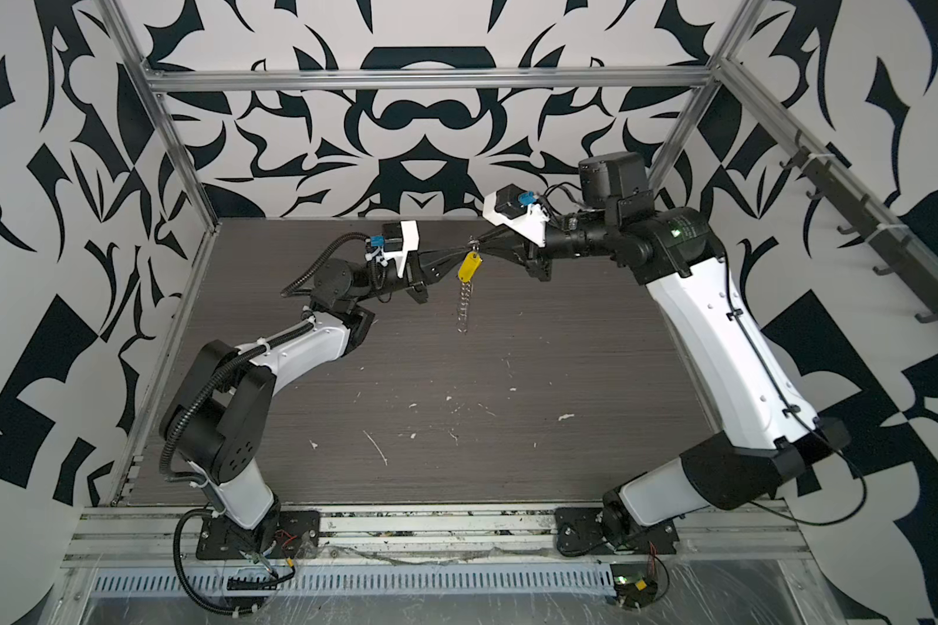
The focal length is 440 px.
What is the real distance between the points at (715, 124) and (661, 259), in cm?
74.0
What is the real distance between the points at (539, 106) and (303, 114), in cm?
54.1
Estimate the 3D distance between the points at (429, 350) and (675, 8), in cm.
83.8
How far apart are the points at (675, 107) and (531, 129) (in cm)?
31.8
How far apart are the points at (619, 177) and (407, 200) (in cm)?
77.8
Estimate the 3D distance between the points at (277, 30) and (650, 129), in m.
0.868
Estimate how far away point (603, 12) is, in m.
0.861
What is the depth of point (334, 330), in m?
0.628
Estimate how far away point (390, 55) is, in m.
0.924
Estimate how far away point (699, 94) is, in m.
0.962
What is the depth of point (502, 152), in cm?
110.7
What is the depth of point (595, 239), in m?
0.535
